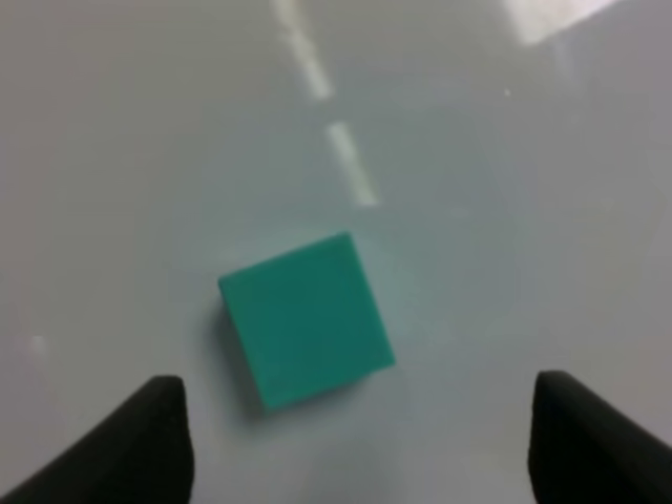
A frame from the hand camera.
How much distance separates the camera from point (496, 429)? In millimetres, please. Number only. 846
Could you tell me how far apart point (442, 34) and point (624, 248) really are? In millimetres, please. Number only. 372
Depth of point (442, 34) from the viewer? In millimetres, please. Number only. 802
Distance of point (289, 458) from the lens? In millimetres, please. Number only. 868
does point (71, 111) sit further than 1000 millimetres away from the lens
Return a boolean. False
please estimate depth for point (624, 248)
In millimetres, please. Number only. 854
